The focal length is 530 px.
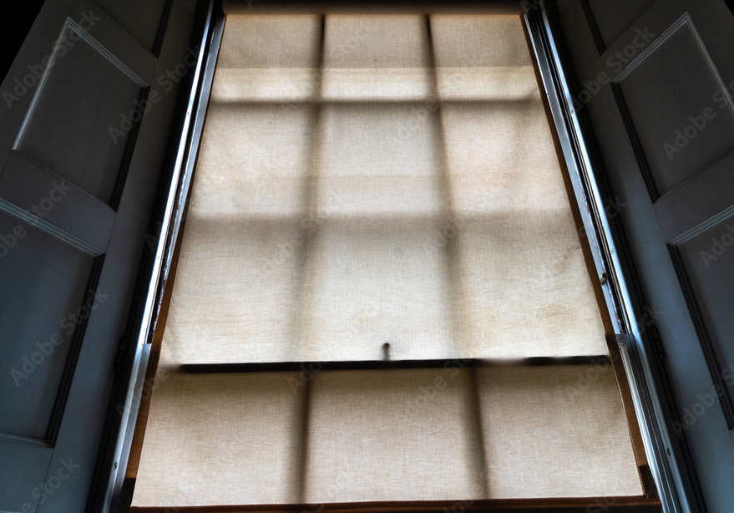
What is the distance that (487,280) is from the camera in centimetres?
176

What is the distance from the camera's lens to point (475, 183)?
1939 millimetres

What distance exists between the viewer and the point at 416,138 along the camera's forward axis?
205cm

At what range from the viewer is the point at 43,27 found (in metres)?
1.46

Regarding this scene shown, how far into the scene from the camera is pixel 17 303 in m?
1.31

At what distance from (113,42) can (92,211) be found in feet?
1.96

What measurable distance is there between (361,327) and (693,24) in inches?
54.0

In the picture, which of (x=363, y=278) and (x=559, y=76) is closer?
(x=363, y=278)

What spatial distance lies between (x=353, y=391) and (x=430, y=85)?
51.1 inches

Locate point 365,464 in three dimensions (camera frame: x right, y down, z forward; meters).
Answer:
(0.00, 0.59, 1.51)

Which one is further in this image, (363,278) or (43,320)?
(363,278)

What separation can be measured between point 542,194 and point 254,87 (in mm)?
1228

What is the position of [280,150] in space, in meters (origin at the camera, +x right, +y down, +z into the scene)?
(-0.33, -0.40, 2.02)

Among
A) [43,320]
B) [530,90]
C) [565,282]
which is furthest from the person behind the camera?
[530,90]

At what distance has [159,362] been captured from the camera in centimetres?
163

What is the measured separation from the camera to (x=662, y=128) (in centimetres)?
163

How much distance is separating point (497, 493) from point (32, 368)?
1256mm

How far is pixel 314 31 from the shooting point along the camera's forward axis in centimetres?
235

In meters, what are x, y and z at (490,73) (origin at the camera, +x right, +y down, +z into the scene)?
(0.52, -0.77, 2.20)

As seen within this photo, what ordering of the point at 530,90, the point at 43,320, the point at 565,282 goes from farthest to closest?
the point at 530,90 > the point at 565,282 > the point at 43,320

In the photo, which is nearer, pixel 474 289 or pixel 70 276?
pixel 70 276

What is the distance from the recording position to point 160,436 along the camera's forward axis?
1.53 meters

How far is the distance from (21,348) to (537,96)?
1953 millimetres
